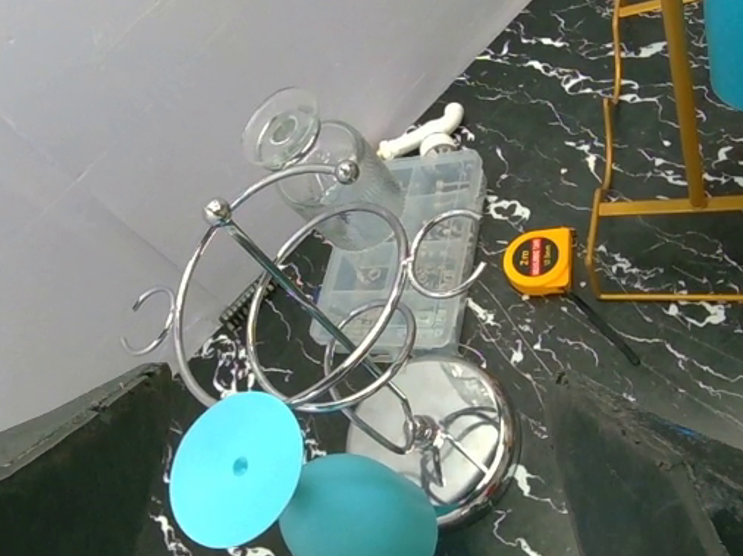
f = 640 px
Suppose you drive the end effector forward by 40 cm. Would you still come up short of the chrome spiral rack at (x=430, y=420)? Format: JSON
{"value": false}

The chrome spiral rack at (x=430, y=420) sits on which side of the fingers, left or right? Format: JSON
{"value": "right"}

